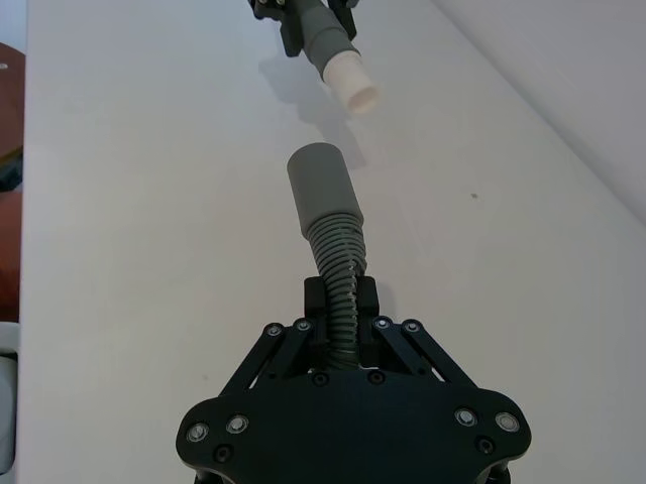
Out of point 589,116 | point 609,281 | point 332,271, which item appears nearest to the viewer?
point 332,271

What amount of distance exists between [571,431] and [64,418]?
0.278 meters

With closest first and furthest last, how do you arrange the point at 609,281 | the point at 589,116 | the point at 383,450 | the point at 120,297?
the point at 383,450, the point at 120,297, the point at 609,281, the point at 589,116

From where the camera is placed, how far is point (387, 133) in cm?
37.3

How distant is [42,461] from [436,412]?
19.0 centimetres

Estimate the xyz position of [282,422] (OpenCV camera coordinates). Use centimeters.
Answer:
(-1.1, 4.7, 10.2)

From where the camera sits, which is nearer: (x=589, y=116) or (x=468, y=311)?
(x=468, y=311)

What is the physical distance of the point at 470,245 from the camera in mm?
316

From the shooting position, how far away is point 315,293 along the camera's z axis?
159mm

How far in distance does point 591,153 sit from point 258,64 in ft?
1.199

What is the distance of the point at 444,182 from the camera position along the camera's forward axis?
0.356 m

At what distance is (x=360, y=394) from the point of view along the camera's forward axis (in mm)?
110

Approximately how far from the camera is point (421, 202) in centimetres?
33.5

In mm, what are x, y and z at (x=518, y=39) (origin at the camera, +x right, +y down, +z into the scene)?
(237, -248, 481)

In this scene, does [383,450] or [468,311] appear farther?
[468,311]

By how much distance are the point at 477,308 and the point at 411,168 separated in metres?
0.141

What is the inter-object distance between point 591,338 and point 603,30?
12.59 inches

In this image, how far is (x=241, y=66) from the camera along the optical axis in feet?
1.154

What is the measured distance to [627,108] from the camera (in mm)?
392

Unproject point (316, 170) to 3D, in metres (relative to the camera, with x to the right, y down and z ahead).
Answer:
(-0.004, -0.032, 0.177)

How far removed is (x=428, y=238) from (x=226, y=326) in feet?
0.554

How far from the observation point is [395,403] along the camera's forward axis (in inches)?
4.20

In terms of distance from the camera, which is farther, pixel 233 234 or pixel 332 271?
pixel 233 234
